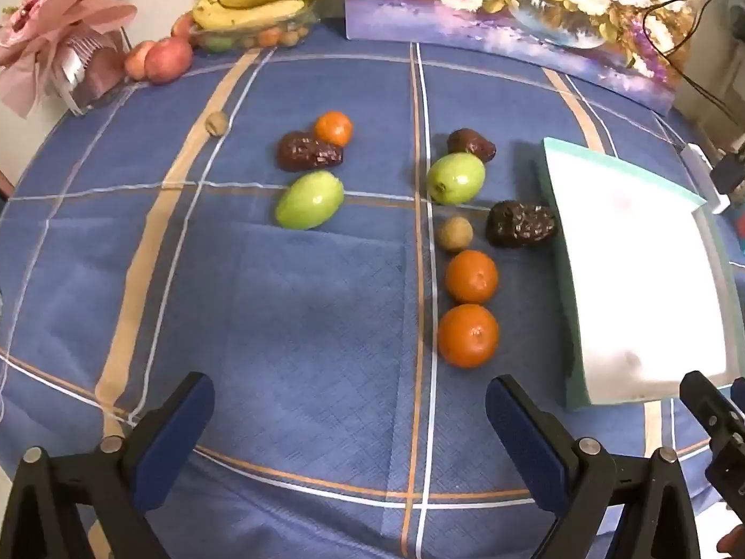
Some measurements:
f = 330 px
A string stretched from the green fruit at <313, 197> to the small yellow fruit at <455, 234> would measure 0.102 m.
A ruler laid along the green fruit at <313, 197> would read about 0.052 m.
